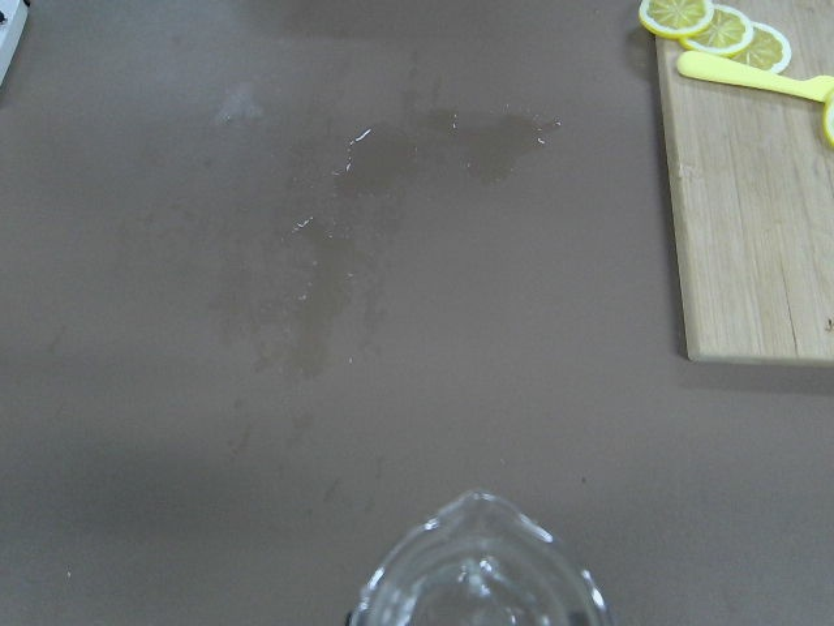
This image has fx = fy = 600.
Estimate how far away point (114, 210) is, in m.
0.475
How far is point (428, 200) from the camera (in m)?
0.466
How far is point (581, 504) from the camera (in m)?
0.377
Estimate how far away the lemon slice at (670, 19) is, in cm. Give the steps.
Physical span ≈ 5.5 cm
Edge pixels: (640, 19), (710, 19)
Apparent span = 710 − 640 = 70 px
Depth = focal length × physical span / apparent span = 600 × 5.5 / 70 = 47.1 cm
